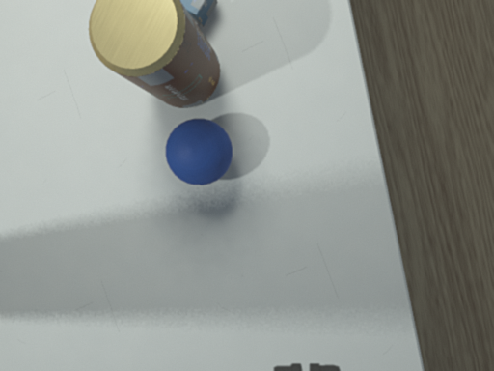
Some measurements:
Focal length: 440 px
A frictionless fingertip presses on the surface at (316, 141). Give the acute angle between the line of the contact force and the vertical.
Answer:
0°
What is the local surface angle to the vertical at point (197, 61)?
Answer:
0°
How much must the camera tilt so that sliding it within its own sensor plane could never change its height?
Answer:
8°
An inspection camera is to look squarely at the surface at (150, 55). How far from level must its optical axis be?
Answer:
90°
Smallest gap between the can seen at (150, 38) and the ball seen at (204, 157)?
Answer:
1.6 centimetres
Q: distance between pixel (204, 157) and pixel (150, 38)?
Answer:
10.1 centimetres
